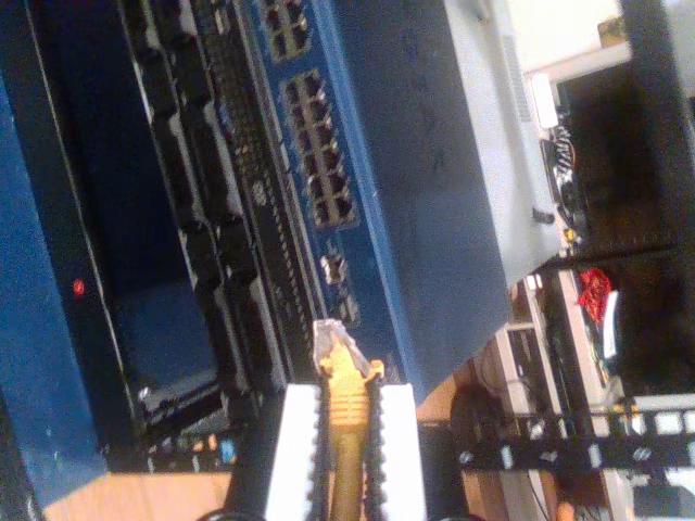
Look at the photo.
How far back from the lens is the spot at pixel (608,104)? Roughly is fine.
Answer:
2.6 meters
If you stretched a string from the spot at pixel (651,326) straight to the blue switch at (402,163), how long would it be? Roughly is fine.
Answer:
2.4 meters
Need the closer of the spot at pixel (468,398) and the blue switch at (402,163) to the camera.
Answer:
the blue switch at (402,163)
